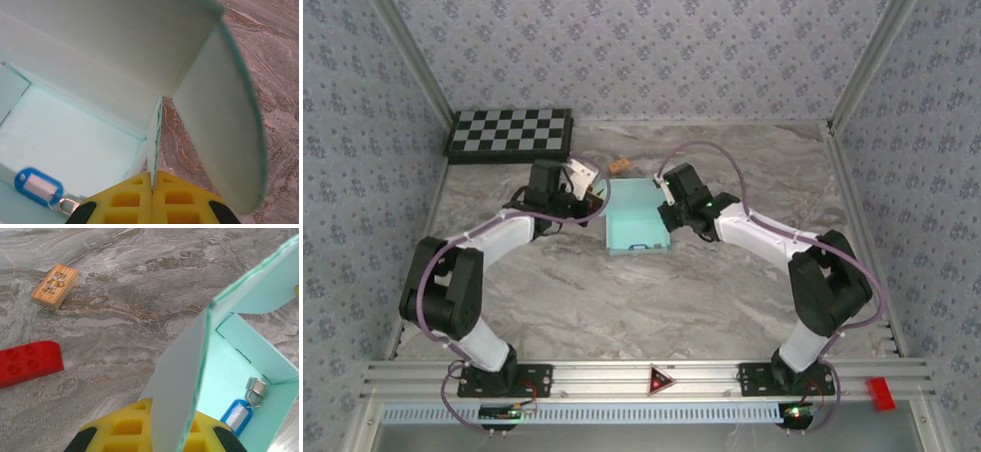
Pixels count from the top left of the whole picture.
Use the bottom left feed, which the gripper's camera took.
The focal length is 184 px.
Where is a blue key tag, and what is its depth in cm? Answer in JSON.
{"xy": [236, 415], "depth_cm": 20.5}
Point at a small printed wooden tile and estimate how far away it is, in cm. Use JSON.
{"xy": [54, 285], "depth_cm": 22.7}
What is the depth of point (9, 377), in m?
0.169
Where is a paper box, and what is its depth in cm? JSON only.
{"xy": [262, 363], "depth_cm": 22.3}
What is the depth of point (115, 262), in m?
0.283
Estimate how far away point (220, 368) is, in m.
0.228
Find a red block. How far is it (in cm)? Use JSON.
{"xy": [28, 363], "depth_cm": 17.5}
